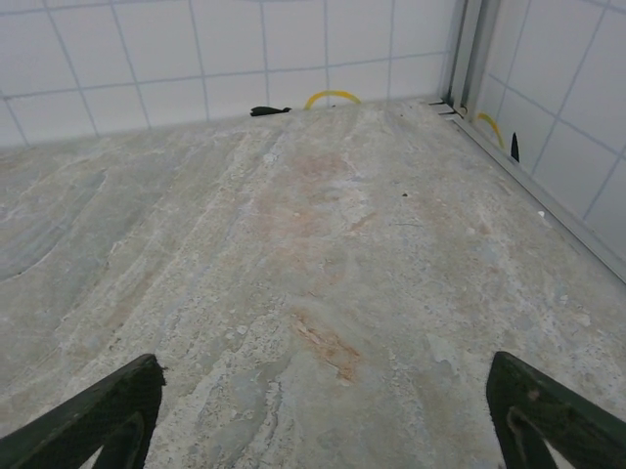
[request] The spot at (425,386) is how far from the camera?
[reply] 7.5 in
[request] How far away does the spot at (556,207) sit from the point where this was shot?
[reply] 12.3 in
[request] How far off is the spot at (269,260) from whoever took this picture?
[reply] 10.2 in
[request] is the spot at (427,220) more distant from the lens than the spot at (165,440)
Reply YES or NO.
[reply] YES
